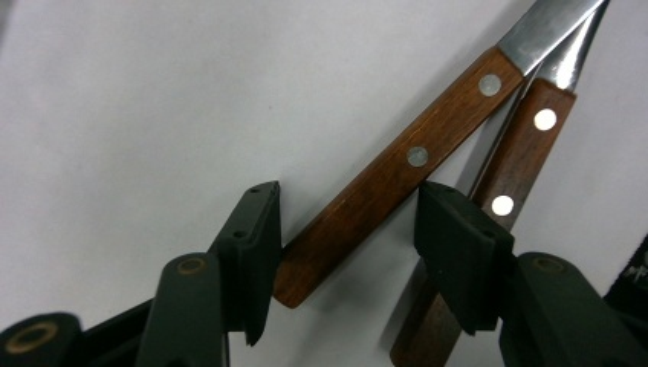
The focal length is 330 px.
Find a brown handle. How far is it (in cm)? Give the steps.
Position in the image: (384, 185)
Edges: (374, 160), (409, 195)
Span in the image = sqrt((409 - 374)^2 + (195 - 160)^2) = 49 px
Actual span ≈ 1.5 cm
Depth = focal length * actual span / span in the image = 330 * 1.5 / 49 = 10.1 cm
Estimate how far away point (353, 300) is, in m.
0.113
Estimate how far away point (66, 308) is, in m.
0.117
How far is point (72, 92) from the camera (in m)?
0.107
